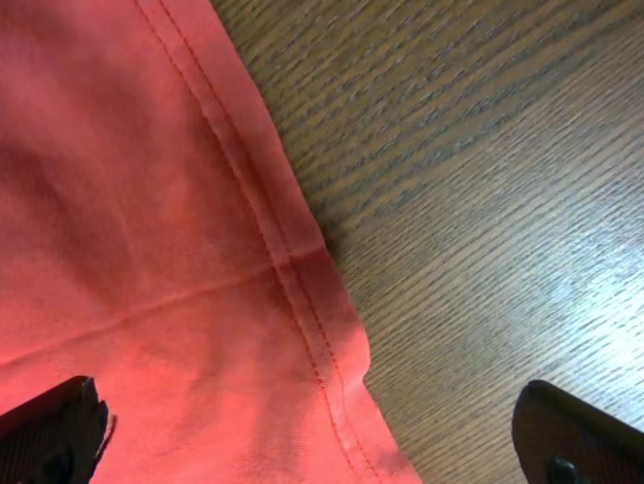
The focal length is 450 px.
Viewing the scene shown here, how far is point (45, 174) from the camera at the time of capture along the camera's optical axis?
14.0 cm

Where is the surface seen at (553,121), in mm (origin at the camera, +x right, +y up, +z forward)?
(69, 36, 135)

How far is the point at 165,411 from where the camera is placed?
160 mm

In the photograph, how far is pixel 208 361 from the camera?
0.506 ft

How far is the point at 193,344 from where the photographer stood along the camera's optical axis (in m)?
0.15

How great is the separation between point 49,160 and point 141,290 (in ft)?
0.17

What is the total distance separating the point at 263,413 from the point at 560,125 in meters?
0.14

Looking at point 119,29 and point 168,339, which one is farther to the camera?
point 168,339

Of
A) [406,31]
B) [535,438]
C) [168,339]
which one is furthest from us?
[168,339]

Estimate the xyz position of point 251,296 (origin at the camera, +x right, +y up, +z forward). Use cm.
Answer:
(-2.3, -1.8, 14.8)

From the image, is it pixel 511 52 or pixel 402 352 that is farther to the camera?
pixel 402 352

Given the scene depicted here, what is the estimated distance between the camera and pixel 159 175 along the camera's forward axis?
0.14 m

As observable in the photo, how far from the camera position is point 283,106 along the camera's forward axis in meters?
0.14

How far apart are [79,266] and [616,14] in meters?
0.18

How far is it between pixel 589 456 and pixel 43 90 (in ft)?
0.54

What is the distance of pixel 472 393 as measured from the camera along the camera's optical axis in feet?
0.52

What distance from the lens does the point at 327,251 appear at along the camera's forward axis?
146 mm

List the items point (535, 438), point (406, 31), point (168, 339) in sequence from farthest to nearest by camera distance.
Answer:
point (168, 339), point (406, 31), point (535, 438)

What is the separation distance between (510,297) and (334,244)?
60 mm

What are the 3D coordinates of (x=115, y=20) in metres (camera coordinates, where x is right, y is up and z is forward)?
(-0.062, 0.066, 0.131)

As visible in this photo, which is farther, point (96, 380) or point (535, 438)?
point (96, 380)

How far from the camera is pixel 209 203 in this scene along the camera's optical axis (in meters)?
0.14

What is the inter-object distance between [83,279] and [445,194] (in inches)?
4.80
